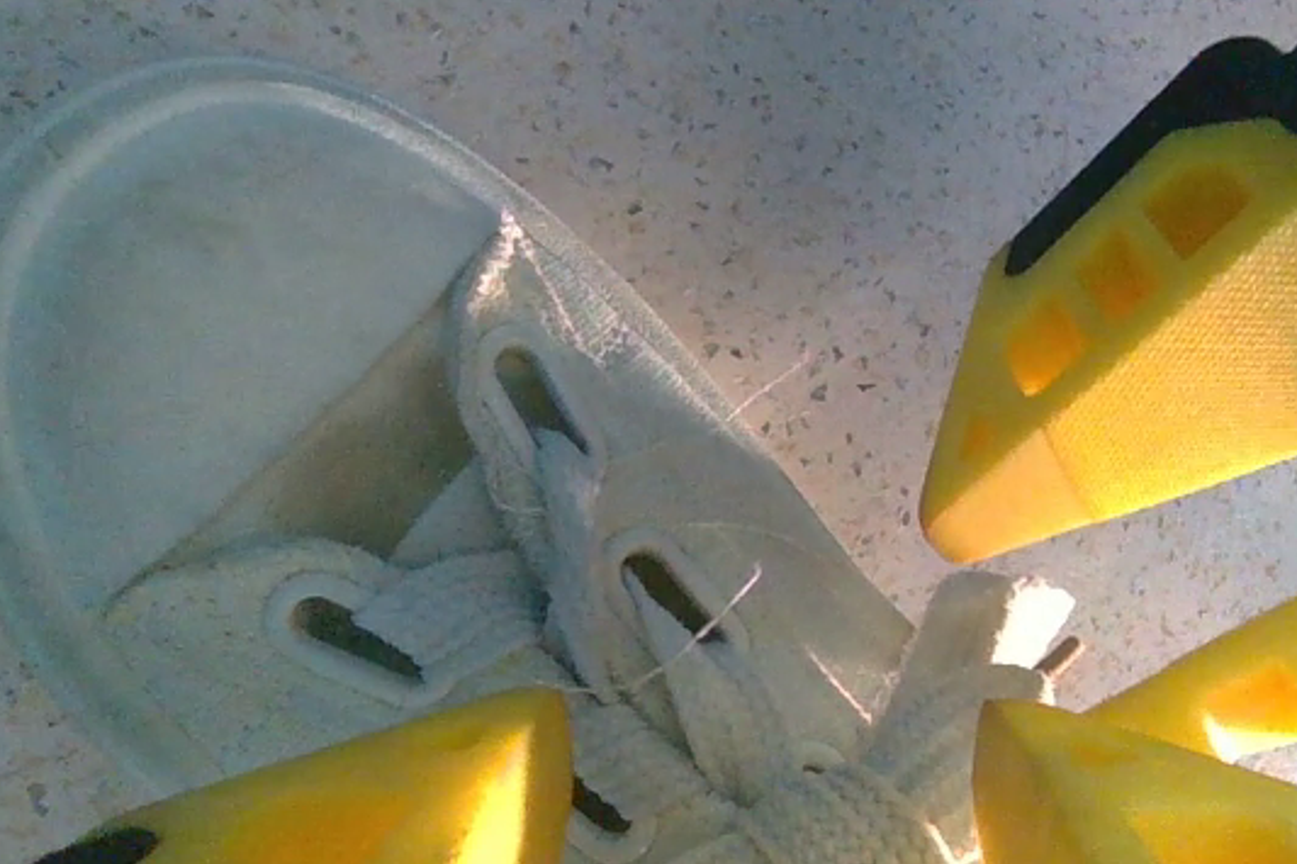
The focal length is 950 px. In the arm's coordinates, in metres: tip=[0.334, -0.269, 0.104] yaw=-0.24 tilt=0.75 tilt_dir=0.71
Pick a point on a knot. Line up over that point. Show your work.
Knot: pixel (838, 828)
Going straight down, the gripper lands at: (687, 707)
Error right in the image ~ 0.010 m
Error up in the image ~ -0.011 m
Image right, in the arm's axes = (cos(yaw), sin(yaw)) = (cos(-0.24), sin(-0.24)) = (0.971, -0.238)
Image up, in the arm's axes = (-sin(yaw), cos(yaw)) = (0.238, 0.971)
Move = error right * image right + error up * image up = 0.010 * (0.971, -0.238) + (-0.011) * (0.238, 0.971) = (0.007, -0.013) m
Goal = tip + move = (0.334, -0.269) + (0.007, -0.013) = (0.341, -0.282) m
Distance to move = sqrt(0.007**2 + (-0.013)**2) = 0.015 m
Already lined up (within 0.02 m)? 0.015 < 0.02, so yes
